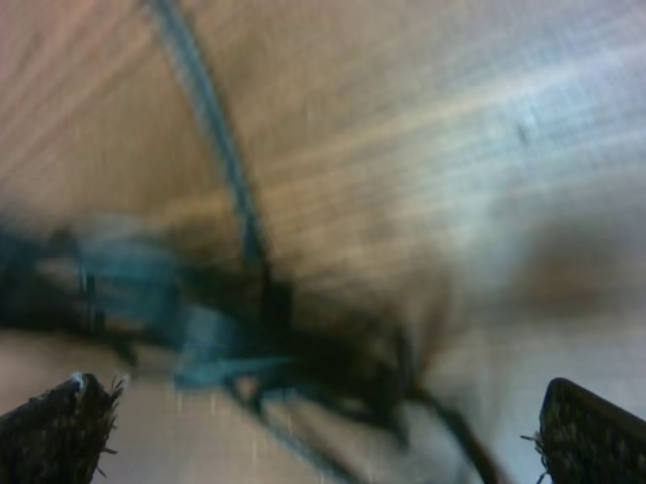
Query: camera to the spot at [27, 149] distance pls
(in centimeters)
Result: Close to 25.8 centimeters.
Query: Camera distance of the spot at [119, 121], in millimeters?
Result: Close to 223 millimeters.
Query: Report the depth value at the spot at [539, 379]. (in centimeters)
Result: Maybe 14.5 centimeters.
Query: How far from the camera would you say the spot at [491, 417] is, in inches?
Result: It's roughly 6.0 inches from the lens.
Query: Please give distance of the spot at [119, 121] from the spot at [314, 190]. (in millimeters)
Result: Straight line: 118 millimeters.
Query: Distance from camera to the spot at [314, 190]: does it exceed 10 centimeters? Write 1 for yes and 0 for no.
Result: 1
